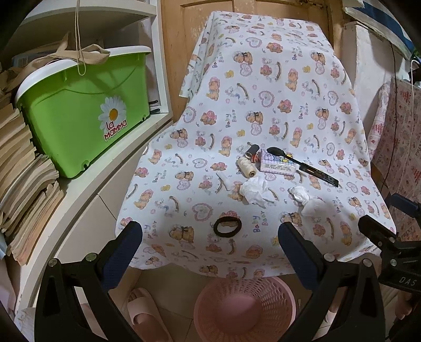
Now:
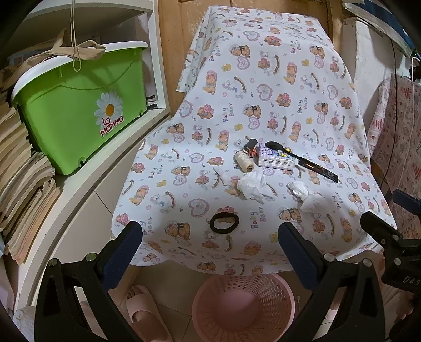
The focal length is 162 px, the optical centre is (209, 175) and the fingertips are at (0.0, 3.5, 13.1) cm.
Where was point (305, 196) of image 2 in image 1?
[305, 201]
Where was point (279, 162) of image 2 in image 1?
[280, 167]
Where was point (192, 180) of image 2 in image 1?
[195, 185]
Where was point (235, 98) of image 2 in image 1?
[238, 104]
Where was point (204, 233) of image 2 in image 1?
[208, 236]
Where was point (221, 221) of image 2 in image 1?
[224, 225]
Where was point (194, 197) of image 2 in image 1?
[197, 201]
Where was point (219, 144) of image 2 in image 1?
[221, 149]
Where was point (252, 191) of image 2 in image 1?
[255, 196]
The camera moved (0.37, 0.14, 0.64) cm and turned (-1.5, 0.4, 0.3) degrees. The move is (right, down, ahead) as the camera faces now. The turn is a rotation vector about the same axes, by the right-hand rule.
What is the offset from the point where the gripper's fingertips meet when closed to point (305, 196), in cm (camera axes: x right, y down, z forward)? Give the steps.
In image 1: (305, 201)
Lens distortion: too large to triangulate
Depth by eye ~ 22.9 cm
Right of the camera ~ 15.5 cm
Down from the camera ~ 3.4 cm
From the fingertips = (right, down, depth) - fingertips = (15.5, 3.4, 22.9) - (0.0, 3.5, 13.1) = (15.5, -0.1, 9.8) cm
Between the fingers? no
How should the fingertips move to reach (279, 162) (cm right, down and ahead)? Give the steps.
In image 1: (280, 167)
Lens distortion: small
Corrected for the turn = (280, 167) rotated by (1.5, -0.4, -0.3) degrees = (279, 162)
Parallax in x = 279 - 279 = 0 px, too small to triangulate
Depth by eye ~ 28.7 cm
Right of the camera ~ 13.2 cm
Down from the camera ~ -2.5 cm
From the fingertips = (right, down, depth) - fingertips = (13.2, -2.5, 28.7) - (0.0, 3.5, 13.1) = (13.2, -6.0, 15.6) cm
Between the fingers? no
